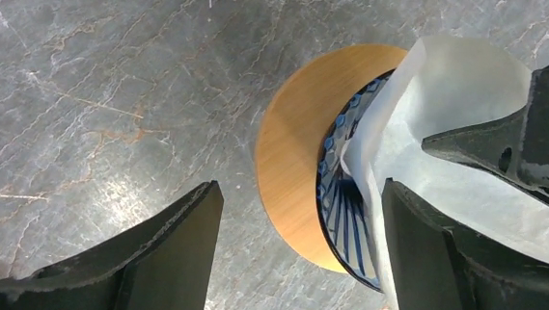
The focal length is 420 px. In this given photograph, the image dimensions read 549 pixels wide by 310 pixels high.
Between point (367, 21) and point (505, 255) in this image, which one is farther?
point (367, 21)

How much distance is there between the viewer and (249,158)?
1.135 feet

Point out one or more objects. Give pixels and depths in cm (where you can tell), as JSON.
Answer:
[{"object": "coffee filter", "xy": [460, 81], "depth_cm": 15.3}, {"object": "wooden ring", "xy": [295, 140]}]

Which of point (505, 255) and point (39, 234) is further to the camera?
point (39, 234)

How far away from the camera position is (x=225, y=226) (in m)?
0.35

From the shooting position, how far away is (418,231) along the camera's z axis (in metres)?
0.10

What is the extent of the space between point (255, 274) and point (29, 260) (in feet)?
0.56

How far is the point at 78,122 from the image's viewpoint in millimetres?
316

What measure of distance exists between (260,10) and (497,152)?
0.25 meters

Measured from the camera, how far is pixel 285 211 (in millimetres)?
205

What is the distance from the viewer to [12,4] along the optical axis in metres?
0.30

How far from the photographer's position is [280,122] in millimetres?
199

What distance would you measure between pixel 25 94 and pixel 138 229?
0.842 feet

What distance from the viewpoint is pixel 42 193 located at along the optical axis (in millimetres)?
318

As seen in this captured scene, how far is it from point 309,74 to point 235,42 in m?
0.15

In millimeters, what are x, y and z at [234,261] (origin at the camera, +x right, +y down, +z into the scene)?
(-32, 89, 355)

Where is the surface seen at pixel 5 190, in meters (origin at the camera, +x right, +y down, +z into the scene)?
(-0.192, 0.025, 0.312)

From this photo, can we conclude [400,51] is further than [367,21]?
No
